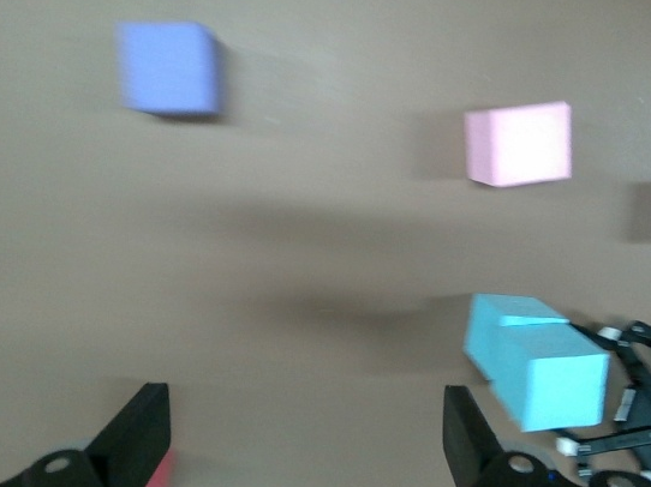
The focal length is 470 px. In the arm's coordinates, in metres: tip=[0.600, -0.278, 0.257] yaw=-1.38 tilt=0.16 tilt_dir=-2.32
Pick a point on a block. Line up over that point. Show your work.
Block: pixel (519, 145)
Where the gripper would land: (298, 227)
Error right in the image ≈ 0.179 m
Error up in the image ≈ 0.070 m
Image right, in the arm's axes = (cos(yaw), sin(yaw)) = (cos(-1.38), sin(-1.38)) = (0.190, -0.982)
Image up, in the arm's axes = (-sin(yaw), cos(yaw)) = (0.982, 0.190)
Move = error right · image right + error up · image up = 0.179 · (0.190, -0.982) + 0.070 · (0.982, 0.190) = (0.103, -0.162) m
Target = tip + move = (0.600, -0.278) + (0.103, -0.162) = (0.703, -0.440) m
Length of the move = √(0.103² + (-0.162)²) = 0.192 m
Lined up before moving (within 0.02 m)? 0.192 ≥ 0.02, so no
